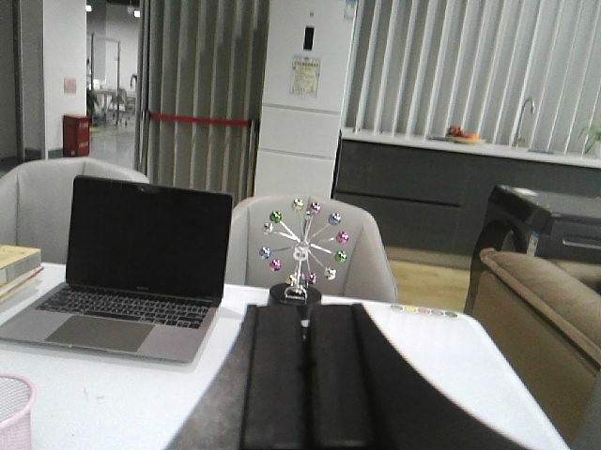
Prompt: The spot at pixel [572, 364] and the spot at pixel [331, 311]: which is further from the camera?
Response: The spot at pixel [572, 364]

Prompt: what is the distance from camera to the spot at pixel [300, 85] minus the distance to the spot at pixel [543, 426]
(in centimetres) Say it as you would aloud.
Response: Two hundred sixty-two centimetres

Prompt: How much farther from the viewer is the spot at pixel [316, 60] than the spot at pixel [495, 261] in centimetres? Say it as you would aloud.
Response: One hundred fifty-two centimetres

